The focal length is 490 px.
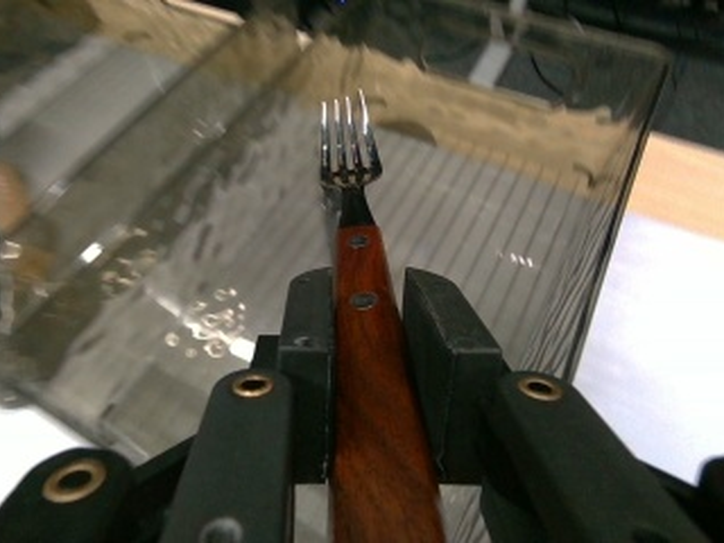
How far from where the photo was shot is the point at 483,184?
286 millimetres

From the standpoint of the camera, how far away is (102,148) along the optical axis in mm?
189

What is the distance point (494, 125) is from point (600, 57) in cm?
6.5

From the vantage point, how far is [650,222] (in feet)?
0.899

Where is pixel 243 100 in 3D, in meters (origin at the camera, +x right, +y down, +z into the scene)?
(-0.066, -0.094, 0.267)

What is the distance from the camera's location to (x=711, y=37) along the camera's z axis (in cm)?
152.9

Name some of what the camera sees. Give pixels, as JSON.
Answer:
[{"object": "fork", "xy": [360, 297]}]

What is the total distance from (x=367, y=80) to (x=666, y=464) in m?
0.252

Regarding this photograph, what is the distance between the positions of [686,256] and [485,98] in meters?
0.134

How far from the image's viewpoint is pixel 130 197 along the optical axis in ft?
0.702

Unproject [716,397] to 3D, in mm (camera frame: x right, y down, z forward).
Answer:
(151, 54, 224)

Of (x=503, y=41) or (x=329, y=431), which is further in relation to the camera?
(x=503, y=41)

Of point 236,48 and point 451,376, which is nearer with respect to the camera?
point 451,376

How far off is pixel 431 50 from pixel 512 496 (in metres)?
0.264

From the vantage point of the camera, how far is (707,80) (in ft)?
4.672

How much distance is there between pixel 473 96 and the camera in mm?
290

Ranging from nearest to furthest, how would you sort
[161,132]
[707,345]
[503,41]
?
[161,132], [707,345], [503,41]

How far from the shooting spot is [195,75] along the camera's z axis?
0.728 ft
